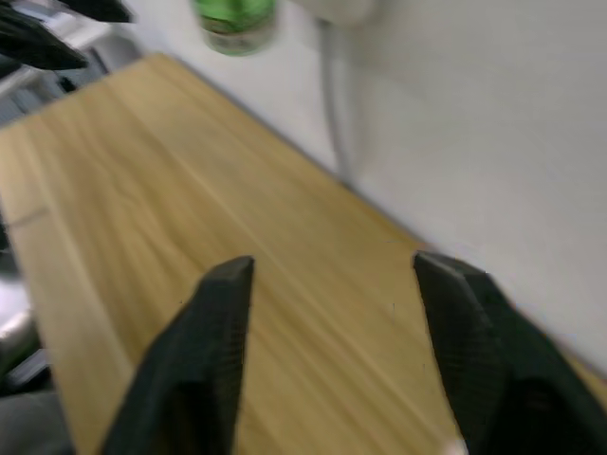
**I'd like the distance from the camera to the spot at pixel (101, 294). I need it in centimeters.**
32.7 centimeters

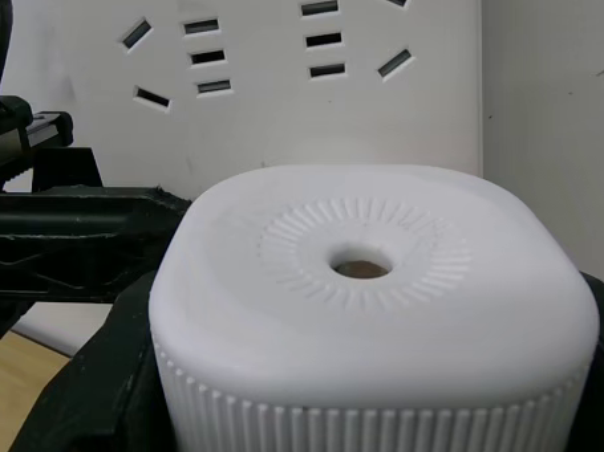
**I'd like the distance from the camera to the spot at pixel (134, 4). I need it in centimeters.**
9.9 centimeters

